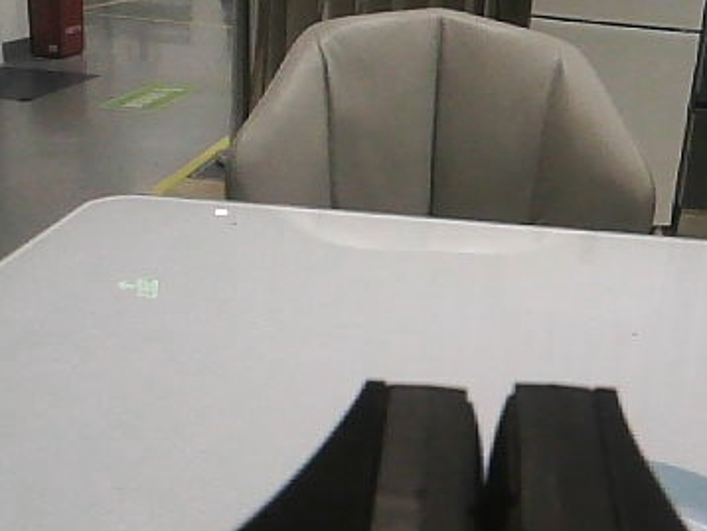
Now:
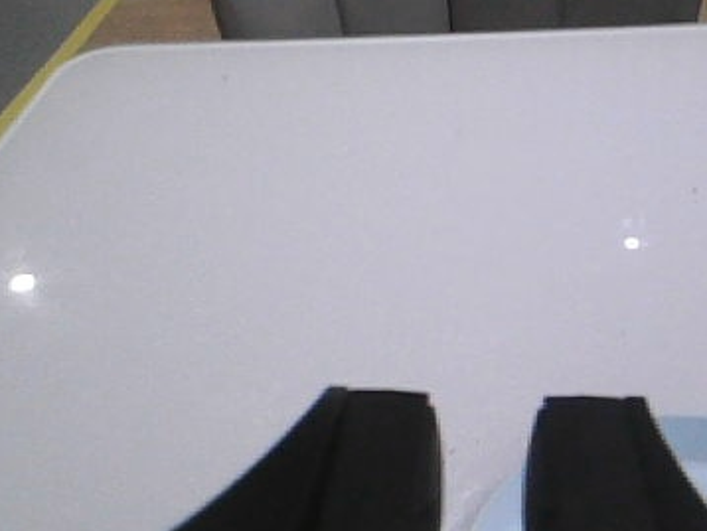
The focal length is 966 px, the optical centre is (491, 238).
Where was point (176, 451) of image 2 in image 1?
[169, 448]
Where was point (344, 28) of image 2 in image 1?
hidden
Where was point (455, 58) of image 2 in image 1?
[436, 231]
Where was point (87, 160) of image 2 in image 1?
[107, 261]
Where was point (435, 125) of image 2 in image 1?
[416, 270]
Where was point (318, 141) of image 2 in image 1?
[313, 269]
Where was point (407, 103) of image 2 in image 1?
[393, 254]
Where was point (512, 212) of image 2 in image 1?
[479, 329]
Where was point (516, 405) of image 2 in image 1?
hidden
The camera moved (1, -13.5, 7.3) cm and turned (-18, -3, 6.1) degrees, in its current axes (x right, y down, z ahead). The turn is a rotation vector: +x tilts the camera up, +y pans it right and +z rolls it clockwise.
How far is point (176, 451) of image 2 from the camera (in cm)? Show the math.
Match in image 1: (169, 448)
Lens distortion: small
Without the rotation = (169, 448) rotated by (18, 3, -6.1) degrees = (238, 170)
Disparity in y = 170 - 451 = -281 px
Pixels from centre = 170 - 238 = -68 px
Depth = (focal length * move down - pixels from centre * move ahead) / disparity = (966 * (-13.5) - (-68) * 7.3) / (-281) = (-13041 - (-496.4)) / (-281) = -12544.6 / (-281) = 44.6 cm
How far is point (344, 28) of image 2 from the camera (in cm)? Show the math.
Match in image 1: hidden, so can't triangulate
Estimated depth ~ 106.6 cm
